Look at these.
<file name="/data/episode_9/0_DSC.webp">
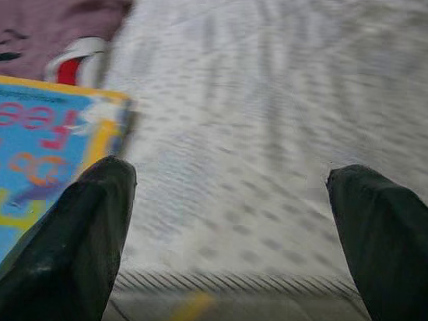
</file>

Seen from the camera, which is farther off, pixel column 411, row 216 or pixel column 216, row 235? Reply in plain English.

Pixel column 216, row 235.

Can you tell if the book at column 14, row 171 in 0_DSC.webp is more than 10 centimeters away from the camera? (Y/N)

Y

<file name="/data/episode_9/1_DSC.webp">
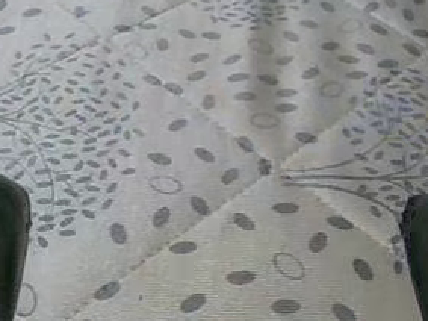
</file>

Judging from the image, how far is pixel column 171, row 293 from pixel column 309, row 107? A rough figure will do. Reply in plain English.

Around 10 centimeters.

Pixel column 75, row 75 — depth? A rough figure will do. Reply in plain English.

It's about 25 centimeters away.

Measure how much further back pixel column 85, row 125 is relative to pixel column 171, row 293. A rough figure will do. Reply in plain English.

Roughly 4 centimeters.

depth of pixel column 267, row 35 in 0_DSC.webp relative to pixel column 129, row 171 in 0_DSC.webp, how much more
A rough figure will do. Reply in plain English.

Just about 32 centimeters.

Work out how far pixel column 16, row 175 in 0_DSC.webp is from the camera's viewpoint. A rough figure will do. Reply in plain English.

23 centimeters, roughly.

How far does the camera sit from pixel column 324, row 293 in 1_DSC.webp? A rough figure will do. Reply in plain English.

I'd say 20 centimeters.

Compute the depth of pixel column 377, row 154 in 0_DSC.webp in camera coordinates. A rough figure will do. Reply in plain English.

I'd say 27 centimeters.

